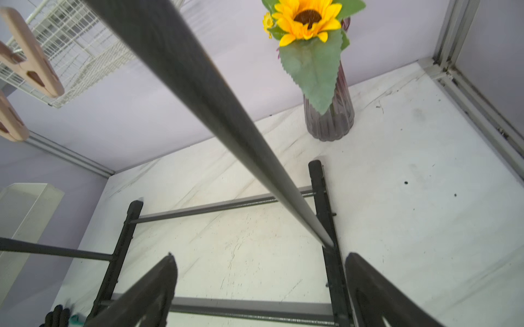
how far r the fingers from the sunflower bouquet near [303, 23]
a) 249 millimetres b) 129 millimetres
a
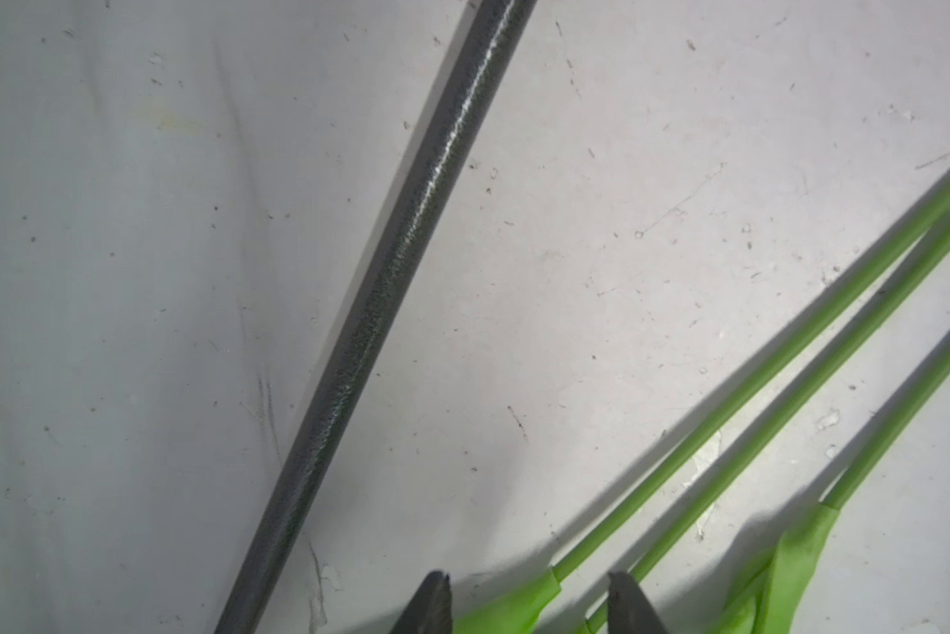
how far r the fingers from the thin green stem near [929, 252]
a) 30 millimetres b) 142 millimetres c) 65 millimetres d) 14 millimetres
b
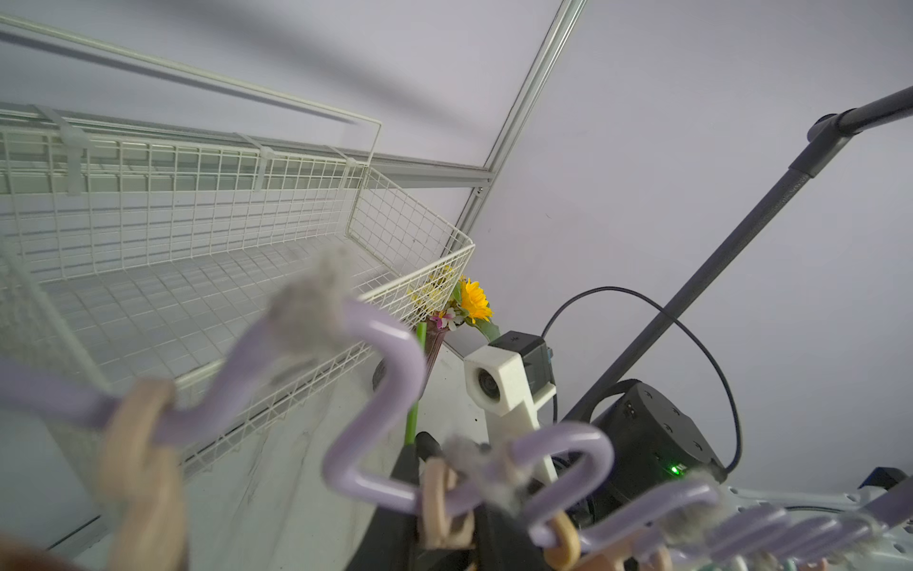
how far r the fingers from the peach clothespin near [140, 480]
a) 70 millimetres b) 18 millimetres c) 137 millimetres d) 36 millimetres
a
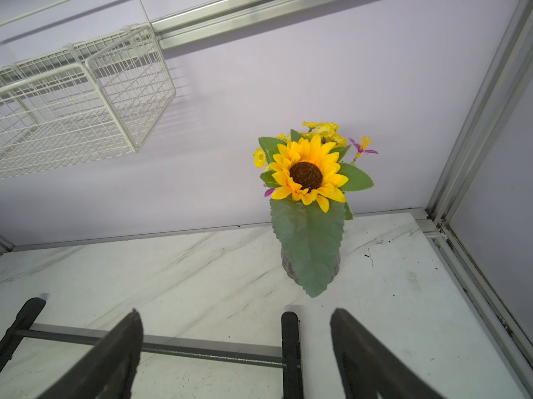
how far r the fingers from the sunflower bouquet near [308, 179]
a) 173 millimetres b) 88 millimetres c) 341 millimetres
a
